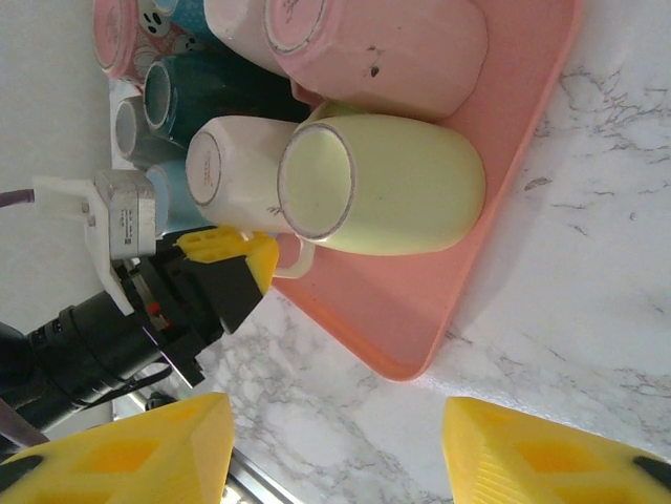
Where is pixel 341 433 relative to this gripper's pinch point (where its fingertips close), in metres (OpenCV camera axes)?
(0.005, 0.117, 0.261)

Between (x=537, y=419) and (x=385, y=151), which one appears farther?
(x=385, y=151)

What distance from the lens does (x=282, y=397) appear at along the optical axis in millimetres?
408

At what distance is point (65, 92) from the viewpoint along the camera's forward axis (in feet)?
2.21

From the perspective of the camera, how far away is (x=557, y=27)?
0.699 ft

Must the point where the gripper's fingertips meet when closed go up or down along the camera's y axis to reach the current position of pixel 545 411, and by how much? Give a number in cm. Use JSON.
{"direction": "down", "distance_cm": 5.4}

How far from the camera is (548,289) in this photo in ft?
0.75

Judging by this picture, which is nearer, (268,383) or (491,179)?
(491,179)

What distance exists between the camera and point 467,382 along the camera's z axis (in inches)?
10.59

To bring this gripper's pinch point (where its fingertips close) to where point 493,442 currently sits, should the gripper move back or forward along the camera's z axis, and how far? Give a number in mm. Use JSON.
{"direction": "back", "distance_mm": 25}

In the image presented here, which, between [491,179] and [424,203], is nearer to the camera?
[424,203]

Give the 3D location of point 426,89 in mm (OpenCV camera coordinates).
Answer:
(50, -92, 228)

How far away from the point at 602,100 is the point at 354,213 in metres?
0.14

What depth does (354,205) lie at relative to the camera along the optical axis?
18.6 cm

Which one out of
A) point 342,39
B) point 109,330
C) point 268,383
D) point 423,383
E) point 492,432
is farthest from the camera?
point 268,383

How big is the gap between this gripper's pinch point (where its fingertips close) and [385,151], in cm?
13.3

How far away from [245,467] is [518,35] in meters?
0.48

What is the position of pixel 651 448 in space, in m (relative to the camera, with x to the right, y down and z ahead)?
(0.157, 0.096, 0.203)

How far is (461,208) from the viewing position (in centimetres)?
23.0

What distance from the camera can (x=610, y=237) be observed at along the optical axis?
20.8cm

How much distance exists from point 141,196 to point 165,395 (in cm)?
48.3

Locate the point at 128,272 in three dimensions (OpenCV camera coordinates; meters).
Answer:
(-0.128, 0.011, 0.254)

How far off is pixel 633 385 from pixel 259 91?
30.2cm

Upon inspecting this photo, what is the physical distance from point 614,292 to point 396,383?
159mm

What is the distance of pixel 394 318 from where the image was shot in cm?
30.2

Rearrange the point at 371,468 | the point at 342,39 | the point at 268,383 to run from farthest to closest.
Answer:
the point at 268,383, the point at 371,468, the point at 342,39

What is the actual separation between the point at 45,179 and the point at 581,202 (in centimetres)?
28.9
